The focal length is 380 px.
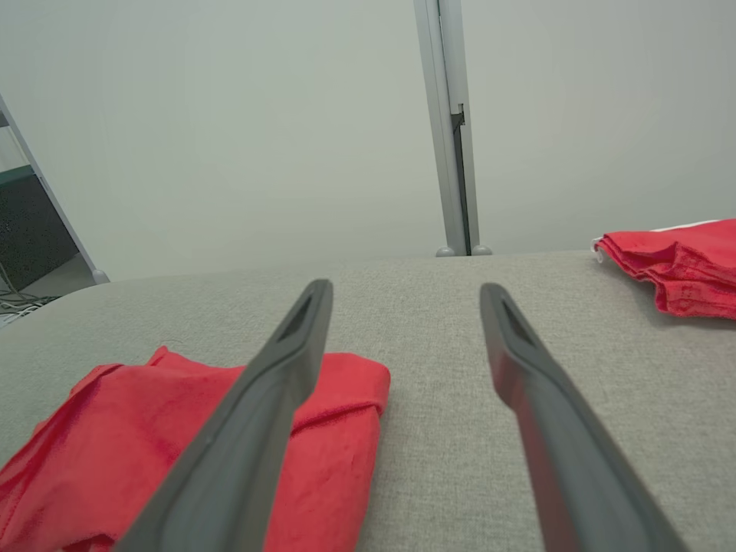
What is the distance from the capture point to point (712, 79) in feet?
1.548

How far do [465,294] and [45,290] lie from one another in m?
2.206

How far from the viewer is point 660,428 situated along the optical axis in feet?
0.607

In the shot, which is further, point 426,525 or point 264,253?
point 264,253

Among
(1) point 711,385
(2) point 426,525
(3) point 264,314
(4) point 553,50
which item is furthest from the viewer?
(4) point 553,50

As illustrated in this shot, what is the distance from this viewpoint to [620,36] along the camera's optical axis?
0.488 meters

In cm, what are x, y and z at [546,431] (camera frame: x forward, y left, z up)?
(6.4, -3.2, -2.8)

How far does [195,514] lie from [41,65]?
3.743 feet

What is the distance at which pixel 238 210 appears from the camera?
863 mm

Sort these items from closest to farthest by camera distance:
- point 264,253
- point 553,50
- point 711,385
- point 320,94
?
point 711,385
point 553,50
point 320,94
point 264,253

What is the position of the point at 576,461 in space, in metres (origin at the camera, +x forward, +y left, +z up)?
(0.058, -0.034, -0.030)

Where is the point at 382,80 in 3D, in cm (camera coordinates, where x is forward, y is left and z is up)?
(63.0, -2.5, 33.4)

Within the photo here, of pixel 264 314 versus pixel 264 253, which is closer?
pixel 264 314

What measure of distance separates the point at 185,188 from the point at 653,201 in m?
0.943

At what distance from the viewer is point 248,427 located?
0.218ft

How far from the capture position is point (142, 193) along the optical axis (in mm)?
926

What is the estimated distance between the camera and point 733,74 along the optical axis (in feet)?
1.508

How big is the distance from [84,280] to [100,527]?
2066 millimetres

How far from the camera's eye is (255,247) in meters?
0.899

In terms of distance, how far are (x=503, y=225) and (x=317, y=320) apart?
660mm

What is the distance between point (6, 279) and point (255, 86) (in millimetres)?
1856

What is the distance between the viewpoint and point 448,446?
0.210m
